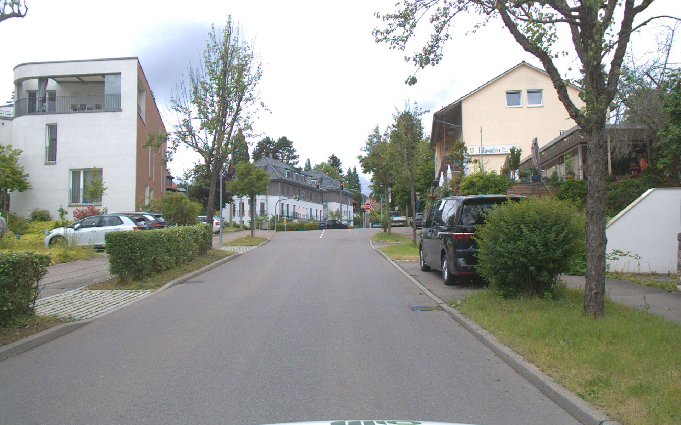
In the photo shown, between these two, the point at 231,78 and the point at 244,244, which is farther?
the point at 244,244

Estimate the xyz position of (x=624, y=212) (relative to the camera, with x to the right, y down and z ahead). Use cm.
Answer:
(703, 7, 1446)

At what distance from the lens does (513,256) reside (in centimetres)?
876

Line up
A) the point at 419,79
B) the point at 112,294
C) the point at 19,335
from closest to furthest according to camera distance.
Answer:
the point at 19,335 → the point at 419,79 → the point at 112,294

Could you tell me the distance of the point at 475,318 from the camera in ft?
26.2

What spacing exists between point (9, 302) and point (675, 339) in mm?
7860

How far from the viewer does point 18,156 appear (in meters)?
37.2

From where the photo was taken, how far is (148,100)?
142 feet

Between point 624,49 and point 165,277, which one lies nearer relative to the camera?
point 624,49

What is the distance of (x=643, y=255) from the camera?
47.0ft

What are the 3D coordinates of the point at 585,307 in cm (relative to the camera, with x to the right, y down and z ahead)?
(314, 123, 750)

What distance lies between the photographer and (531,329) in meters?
6.71

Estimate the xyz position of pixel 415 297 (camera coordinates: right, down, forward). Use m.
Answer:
(1.34, 1.62, 11.01)

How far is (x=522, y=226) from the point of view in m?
8.94

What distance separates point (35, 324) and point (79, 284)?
19.0 feet

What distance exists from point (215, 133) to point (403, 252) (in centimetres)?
819

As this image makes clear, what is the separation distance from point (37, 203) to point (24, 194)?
3.91 feet

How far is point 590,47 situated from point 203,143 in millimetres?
16856

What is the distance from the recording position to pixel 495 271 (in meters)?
9.38

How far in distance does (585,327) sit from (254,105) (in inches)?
732

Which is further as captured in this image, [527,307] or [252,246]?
[252,246]

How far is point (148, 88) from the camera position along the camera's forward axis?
43.4 m

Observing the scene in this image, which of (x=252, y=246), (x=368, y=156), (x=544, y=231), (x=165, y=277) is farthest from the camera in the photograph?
(x=368, y=156)
